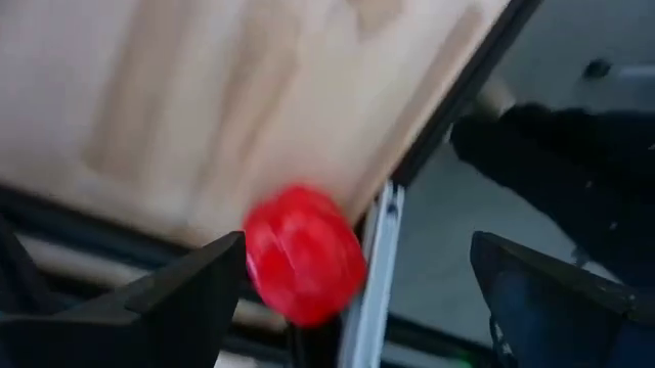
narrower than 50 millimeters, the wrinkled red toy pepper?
no
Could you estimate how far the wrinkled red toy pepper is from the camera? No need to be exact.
about 201 millimeters
